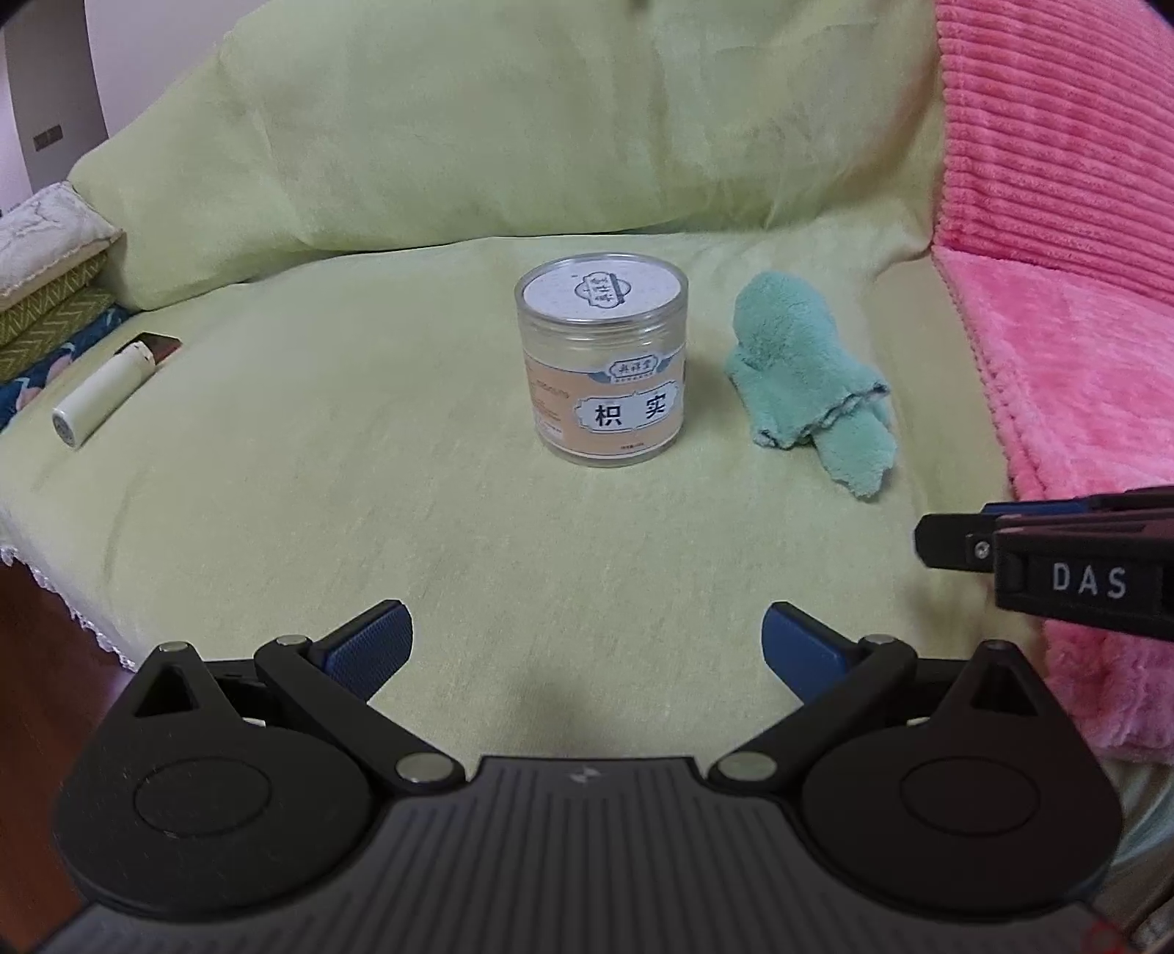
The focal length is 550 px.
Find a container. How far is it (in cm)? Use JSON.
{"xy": [601, 323], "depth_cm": 23.0}
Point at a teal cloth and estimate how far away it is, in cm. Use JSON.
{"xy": [805, 392], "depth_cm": 27.4}
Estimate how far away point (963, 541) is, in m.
0.139
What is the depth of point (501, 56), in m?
0.465
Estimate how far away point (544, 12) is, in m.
0.421
